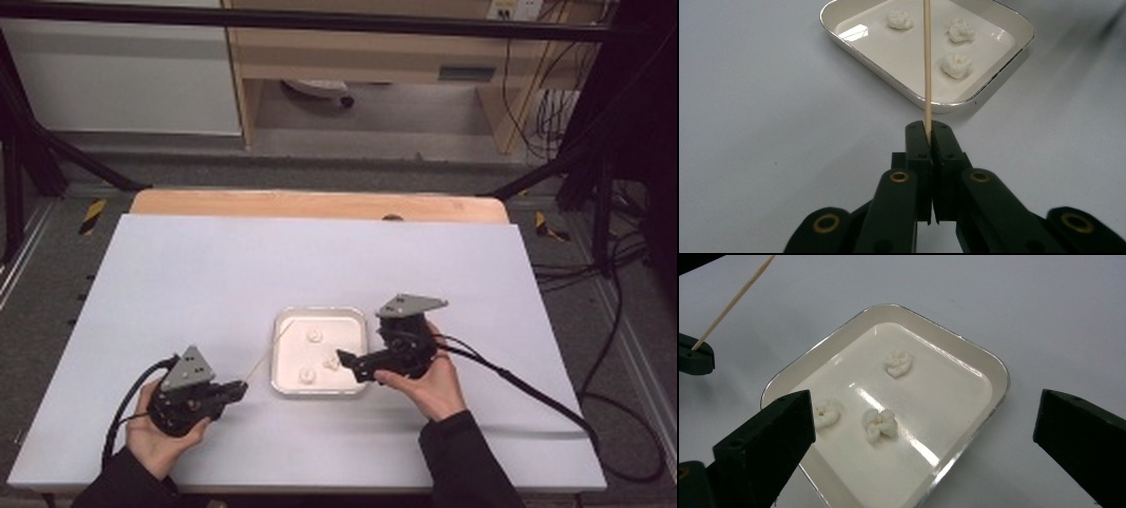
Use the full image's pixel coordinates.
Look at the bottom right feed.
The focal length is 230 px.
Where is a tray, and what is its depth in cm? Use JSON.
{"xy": [953, 397], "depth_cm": 17.5}
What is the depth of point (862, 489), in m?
0.15
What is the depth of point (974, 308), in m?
0.23
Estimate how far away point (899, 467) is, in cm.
15.1
